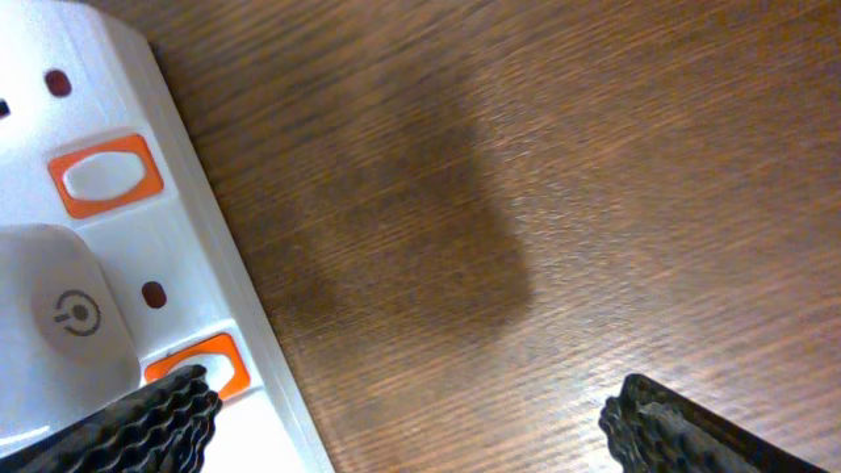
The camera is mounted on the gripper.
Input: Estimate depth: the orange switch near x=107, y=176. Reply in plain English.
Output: About 10 cm.
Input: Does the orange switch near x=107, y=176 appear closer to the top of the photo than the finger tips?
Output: Yes.
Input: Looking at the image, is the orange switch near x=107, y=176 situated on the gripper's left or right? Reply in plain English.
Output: I'm going with left.
